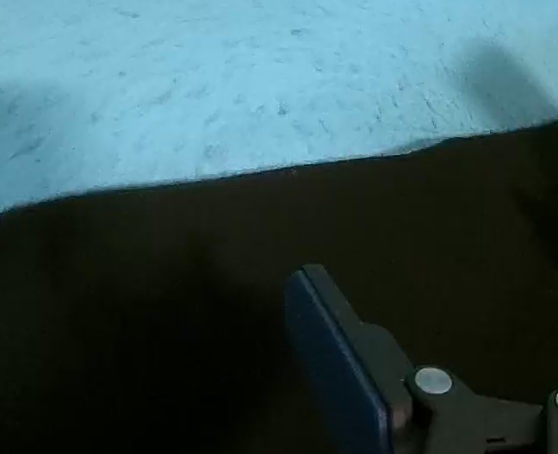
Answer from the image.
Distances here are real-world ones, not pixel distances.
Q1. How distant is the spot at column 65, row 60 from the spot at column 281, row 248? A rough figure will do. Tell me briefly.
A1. ~12 cm

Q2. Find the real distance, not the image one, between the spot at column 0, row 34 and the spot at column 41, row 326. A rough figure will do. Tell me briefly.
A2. ~14 cm

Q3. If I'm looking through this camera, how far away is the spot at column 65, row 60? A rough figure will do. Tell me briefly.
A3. Depth: 21 cm.

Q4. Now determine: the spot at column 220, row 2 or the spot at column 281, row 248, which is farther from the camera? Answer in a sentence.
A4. The spot at column 220, row 2 is more distant.

